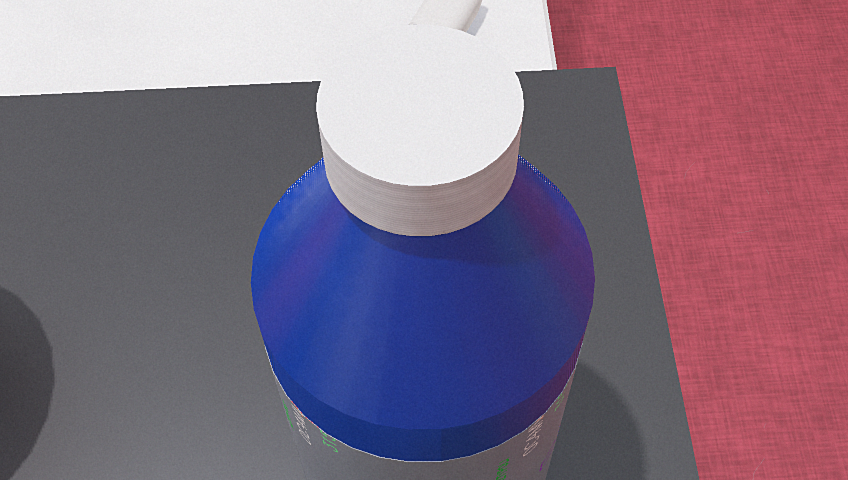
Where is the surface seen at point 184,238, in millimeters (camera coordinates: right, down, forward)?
(-74, 0, 323)

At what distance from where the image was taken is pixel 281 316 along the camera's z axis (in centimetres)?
17.9

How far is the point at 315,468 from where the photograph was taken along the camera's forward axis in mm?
219

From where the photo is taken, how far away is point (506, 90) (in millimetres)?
152

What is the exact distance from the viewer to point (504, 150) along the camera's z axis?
14.6cm

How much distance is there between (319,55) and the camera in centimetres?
36.6

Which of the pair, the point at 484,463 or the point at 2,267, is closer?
the point at 484,463

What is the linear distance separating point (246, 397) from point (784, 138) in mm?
928

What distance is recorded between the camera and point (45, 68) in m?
0.364

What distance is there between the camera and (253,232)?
324 millimetres

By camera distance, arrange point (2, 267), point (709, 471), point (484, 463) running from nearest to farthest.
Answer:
point (484, 463)
point (2, 267)
point (709, 471)

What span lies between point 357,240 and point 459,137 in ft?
0.084

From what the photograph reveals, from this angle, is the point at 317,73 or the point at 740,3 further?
the point at 740,3

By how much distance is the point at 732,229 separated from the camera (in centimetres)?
104.3

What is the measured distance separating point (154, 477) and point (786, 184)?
914mm

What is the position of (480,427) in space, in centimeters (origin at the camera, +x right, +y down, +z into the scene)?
(1.0, 3.2, 17.8)

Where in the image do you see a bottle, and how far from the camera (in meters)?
[422, 273], 0.161 meters

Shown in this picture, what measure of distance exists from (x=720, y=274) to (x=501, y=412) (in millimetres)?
884
